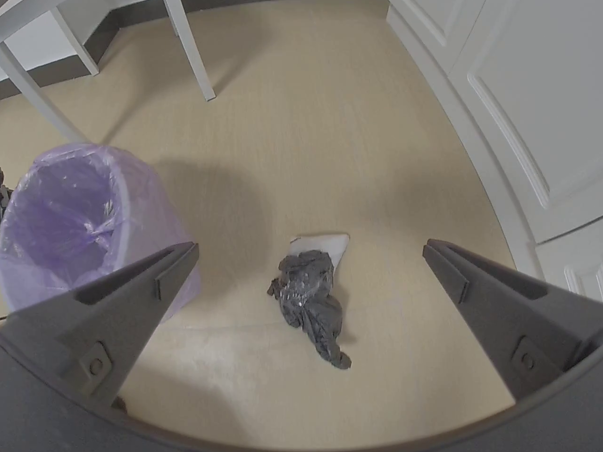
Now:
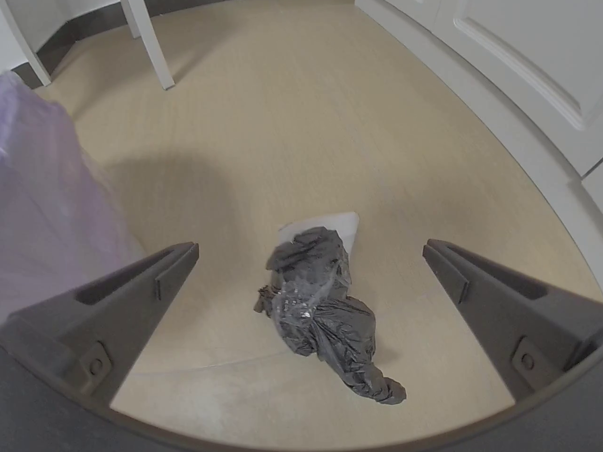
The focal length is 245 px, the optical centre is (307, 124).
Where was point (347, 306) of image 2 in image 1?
[325, 302]
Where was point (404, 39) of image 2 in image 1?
[425, 70]
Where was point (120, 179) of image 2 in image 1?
[171, 181]
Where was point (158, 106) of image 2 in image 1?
[201, 117]
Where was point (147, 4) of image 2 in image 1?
[189, 0]
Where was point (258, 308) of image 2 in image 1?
[270, 292]
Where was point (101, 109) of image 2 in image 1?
[150, 111]
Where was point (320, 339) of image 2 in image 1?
[305, 319]
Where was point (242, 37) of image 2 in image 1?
[277, 49]
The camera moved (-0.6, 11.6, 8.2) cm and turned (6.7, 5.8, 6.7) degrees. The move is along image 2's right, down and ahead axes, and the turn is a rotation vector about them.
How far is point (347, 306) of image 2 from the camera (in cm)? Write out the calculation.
Same point in image 1: (325, 302)
Lens distortion: too large to triangulate
Estimated depth: about 18.1 cm
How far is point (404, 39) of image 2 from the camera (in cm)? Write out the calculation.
Same point in image 1: (425, 70)
Lens distortion: too large to triangulate
Estimated depth: about 59.7 cm
